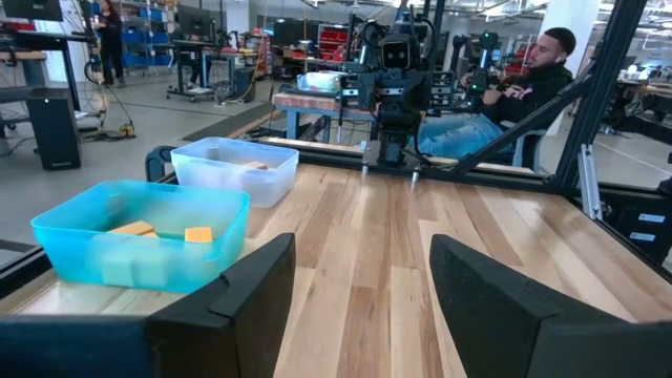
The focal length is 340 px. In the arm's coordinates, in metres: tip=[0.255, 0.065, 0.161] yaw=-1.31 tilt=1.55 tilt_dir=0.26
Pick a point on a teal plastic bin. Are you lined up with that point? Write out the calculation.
Teal plastic bin: at (101, 257)
Spot straight below the gripper: below the picture
Error right in the picture: about -0.231 m
Error up in the picture: about 0.183 m
Picture right, in the arm's axes = (cos(yaw), sin(yaw)) = (cos(-1.31), sin(-1.31)) = (0.258, -0.966)
Picture up, in the arm's axes = (-sin(yaw), cos(yaw)) = (0.966, 0.258)
Move = error right * picture right + error up * picture up = -0.231 * (0.258, -0.966) + 0.183 * (0.966, 0.258) = (0.117, 0.270) m
Target = tip + move = (0.255, 0.065) + (0.117, 0.270) = (0.372, 0.335) m
Distance to move = sqrt(0.117^2 + 0.270^2) = 0.294 m
Lined up (within 0.02 m)? 0.294 >= 0.02, so no
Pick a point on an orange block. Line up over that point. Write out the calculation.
Orange block: at (196, 231)
Spot straight below the gripper: below the picture
Error right in the picture: about -0.168 m
Error up in the picture: about 0.258 m
Picture right, in the arm's axes = (cos(yaw), sin(yaw)) = (cos(-1.31), sin(-1.31)) = (0.258, -0.966)
Picture up, in the arm's axes = (-sin(yaw), cos(yaw)) = (0.966, 0.258)
Move = error right * picture right + error up * picture up = -0.168 * (0.258, -0.966) + 0.258 * (0.966, 0.258) = (0.206, 0.229) m
Target = tip + move = (0.255, 0.065) + (0.206, 0.229) = (0.461, 0.294) m
Distance to move = sqrt(0.206^2 + 0.229^2) = 0.308 m
Lined up before moving (within 0.02 m)? 0.308 >= 0.02, so no
